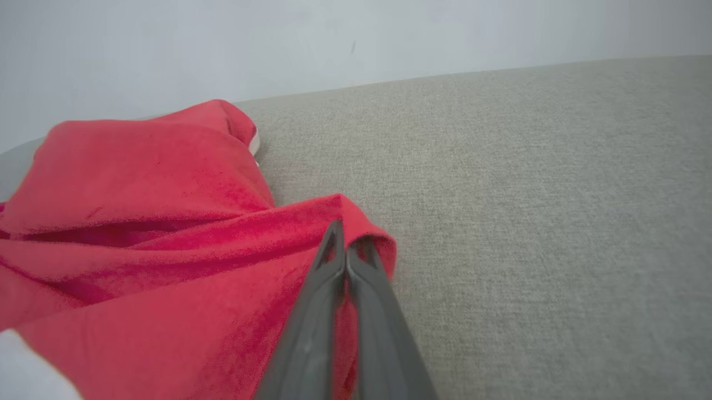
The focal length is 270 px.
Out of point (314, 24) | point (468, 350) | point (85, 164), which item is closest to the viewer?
point (468, 350)

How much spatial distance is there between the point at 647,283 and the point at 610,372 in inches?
1.52

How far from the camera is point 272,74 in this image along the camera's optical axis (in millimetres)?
436

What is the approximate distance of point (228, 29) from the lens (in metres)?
0.396

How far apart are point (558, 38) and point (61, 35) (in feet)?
2.538

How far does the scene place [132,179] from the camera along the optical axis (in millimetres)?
118

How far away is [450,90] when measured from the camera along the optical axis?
0.231 meters

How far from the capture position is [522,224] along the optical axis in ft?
0.390

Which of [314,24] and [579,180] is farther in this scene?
[314,24]

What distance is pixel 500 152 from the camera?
15.4cm

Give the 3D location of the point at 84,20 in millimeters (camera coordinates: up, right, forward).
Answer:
(286, -433, 406)

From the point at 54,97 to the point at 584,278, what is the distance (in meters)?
0.839

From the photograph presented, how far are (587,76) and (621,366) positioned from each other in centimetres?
22.9

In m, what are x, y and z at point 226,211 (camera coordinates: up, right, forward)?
(-0.005, -0.055, 0.116)

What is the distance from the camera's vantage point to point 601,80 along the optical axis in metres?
0.205

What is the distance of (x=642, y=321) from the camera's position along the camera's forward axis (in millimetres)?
86

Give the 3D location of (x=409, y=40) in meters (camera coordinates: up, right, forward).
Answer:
(0.224, 0.076, 0.381)

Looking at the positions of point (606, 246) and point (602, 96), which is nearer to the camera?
point (606, 246)

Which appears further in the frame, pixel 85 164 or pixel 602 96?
pixel 602 96

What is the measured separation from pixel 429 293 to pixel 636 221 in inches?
3.72

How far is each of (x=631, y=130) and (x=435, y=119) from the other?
112 mm

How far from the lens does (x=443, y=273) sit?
4.30 inches

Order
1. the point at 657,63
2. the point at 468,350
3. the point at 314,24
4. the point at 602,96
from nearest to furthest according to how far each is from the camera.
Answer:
the point at 468,350
the point at 602,96
the point at 657,63
the point at 314,24
